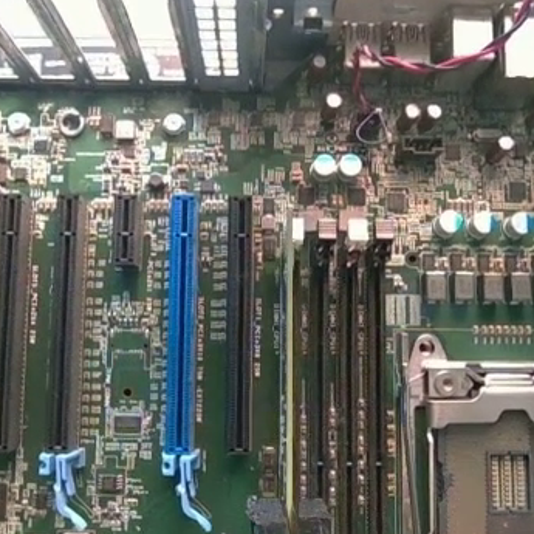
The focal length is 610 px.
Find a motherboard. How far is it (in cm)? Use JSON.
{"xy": [232, 305], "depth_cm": 21.8}
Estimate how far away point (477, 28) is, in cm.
20.7
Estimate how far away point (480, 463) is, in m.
0.216
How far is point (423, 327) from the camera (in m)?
0.224
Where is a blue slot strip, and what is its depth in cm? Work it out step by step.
Position in the image: (180, 460)
Opposite edges: (173, 195), (187, 514)
Apparent size = sqrt((187 - 173)^2 + (514 - 195)^2) = 319 px
Physical size ≈ 10.9 cm
Depth = focal length * physical size / apparent size = 610 * 10.9 / 319 = 20.8 cm
